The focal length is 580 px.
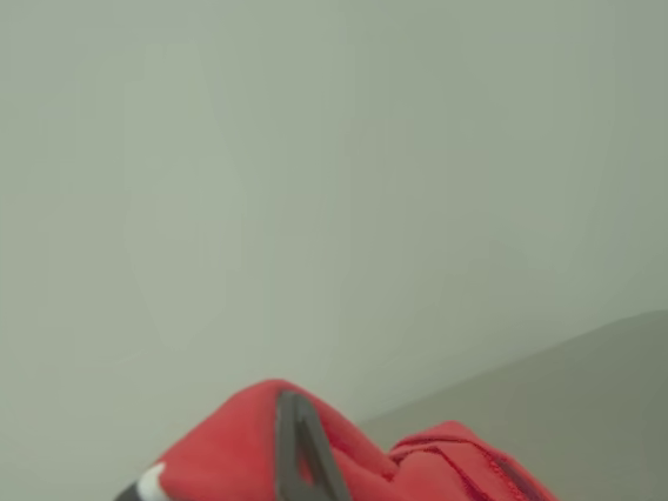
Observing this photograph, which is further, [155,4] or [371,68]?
[371,68]

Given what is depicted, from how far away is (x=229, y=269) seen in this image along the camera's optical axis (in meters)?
0.79

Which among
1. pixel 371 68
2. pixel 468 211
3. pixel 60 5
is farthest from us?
pixel 468 211

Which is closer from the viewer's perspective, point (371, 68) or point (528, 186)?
point (371, 68)

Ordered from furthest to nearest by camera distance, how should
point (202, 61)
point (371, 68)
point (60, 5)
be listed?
point (371, 68) > point (202, 61) > point (60, 5)

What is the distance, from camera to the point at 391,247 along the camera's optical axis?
0.96m

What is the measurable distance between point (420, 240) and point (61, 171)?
0.56 metres

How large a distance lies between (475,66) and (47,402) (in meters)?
0.84

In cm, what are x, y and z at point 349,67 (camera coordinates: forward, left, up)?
(89.7, -1.8, 25.5)

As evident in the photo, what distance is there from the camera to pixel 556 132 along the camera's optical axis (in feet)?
3.85

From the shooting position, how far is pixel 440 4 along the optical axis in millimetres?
991

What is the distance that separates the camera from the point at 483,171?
107.0 centimetres

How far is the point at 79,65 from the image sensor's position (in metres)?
0.69

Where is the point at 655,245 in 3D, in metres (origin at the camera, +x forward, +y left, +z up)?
(1.240, -0.629, 0.004)

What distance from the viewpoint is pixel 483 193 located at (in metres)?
1.07

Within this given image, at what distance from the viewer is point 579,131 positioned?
47.71 inches

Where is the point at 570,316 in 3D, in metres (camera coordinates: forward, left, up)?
(1.221, -0.471, -0.137)

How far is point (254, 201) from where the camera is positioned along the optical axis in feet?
2.67

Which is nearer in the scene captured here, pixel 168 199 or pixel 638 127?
pixel 168 199

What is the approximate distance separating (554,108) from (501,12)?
206 mm

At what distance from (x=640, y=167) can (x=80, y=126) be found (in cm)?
100.9

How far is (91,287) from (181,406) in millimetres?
200

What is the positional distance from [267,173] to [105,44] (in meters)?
0.25
